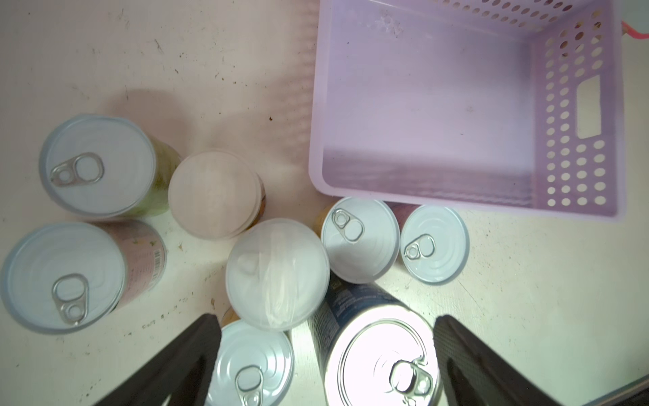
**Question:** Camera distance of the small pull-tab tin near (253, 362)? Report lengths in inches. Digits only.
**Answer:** 7.2

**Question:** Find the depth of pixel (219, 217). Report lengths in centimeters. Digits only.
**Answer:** 17.1

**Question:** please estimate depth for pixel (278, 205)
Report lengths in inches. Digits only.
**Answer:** 9.9

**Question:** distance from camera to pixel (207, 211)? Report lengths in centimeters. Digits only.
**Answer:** 16.9

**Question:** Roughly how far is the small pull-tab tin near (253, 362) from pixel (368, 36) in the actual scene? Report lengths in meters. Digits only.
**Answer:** 0.347

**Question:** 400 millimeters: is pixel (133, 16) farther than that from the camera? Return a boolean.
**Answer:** False

